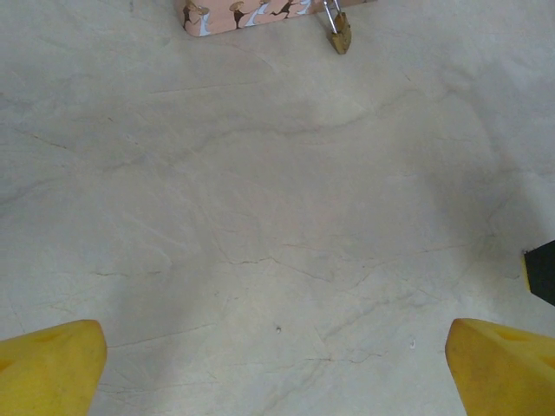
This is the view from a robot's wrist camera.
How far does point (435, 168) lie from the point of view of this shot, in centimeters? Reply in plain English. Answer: Relative to the camera, point (435, 168) sits at a depth of 37.0 centimeters.
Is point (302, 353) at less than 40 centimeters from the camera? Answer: yes
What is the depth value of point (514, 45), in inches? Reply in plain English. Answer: Point (514, 45) appears at a camera distance of 17.6 inches.
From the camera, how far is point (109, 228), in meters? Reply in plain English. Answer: The distance from the camera to point (109, 228) is 0.261 meters.
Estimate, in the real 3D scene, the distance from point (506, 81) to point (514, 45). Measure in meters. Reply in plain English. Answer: The distance of point (506, 81) from point (514, 45) is about 0.063 meters.
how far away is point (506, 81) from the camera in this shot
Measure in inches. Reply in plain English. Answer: Along the camera's viewing axis, point (506, 81) is 16.9 inches out.
